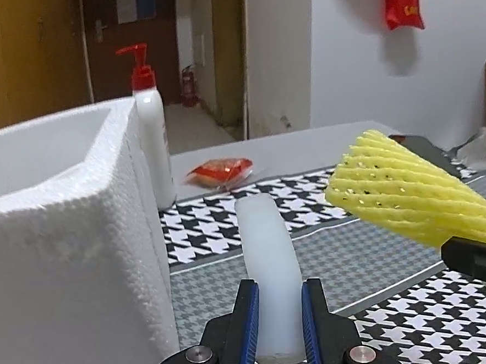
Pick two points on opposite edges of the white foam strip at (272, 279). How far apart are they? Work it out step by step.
Actual span ≈ 1.7 cm
Edges: (255, 282), (302, 275)
Span in the image = sqrt((302 - 255)^2 + (282 - 275)^2) = 48 px
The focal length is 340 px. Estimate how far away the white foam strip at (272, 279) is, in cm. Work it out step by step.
Depth = focal length * actual span / span in the image = 340 * 1.7 / 48 = 12.0 cm
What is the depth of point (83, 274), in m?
0.136
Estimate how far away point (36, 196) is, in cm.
11.4
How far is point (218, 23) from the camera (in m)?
2.478
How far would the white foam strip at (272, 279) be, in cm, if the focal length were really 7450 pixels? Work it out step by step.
Depth = focal length * actual span / span in the image = 7450 * 1.7 / 48 = 263.9 cm
